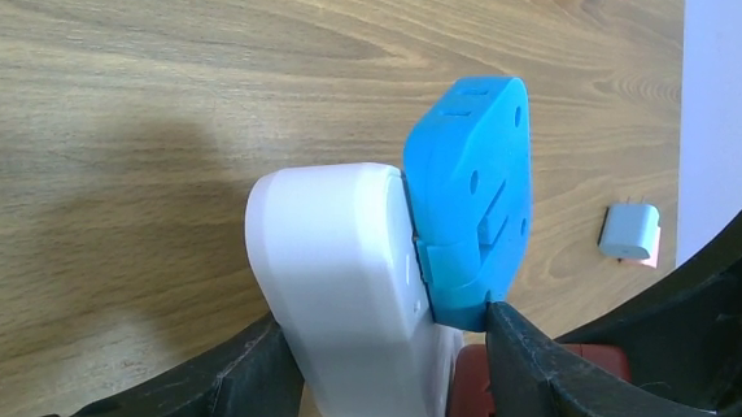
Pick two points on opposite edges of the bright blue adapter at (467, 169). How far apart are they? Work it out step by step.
Actual span ≈ 7.3 cm
Edge pixels: (465, 78), (471, 330)
Span in pixels = √((471 − 465)² + (330 − 78)²) = 252 px
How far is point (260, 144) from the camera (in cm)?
19.4
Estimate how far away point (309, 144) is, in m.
0.211
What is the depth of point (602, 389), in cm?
8.3
